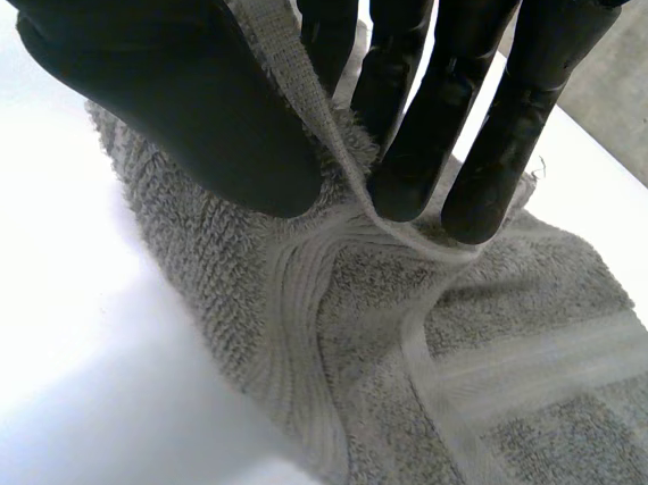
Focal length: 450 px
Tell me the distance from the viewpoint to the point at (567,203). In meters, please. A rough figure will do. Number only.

0.40

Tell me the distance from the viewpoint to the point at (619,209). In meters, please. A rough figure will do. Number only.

0.46

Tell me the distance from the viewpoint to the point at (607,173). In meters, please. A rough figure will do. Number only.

0.53

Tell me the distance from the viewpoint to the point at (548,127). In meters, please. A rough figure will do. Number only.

0.53

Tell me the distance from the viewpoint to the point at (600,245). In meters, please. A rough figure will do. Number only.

0.38

